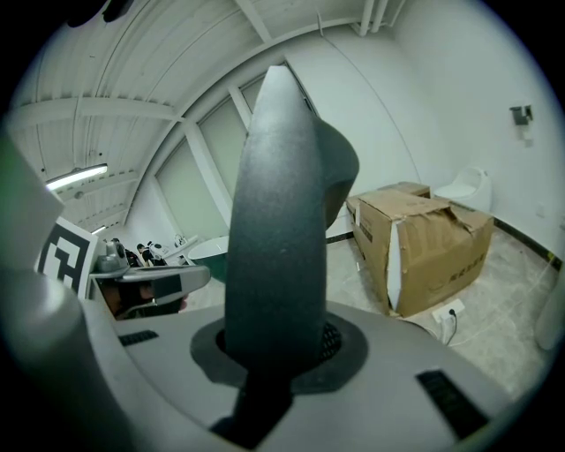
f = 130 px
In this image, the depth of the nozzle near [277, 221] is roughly 50 mm.
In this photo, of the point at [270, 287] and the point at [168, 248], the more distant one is the point at [168, 248].
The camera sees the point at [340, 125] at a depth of 1168 mm.
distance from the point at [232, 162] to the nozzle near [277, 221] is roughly 2128 mm
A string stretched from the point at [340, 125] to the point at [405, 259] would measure 1435 mm.
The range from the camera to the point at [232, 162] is 1788 mm.
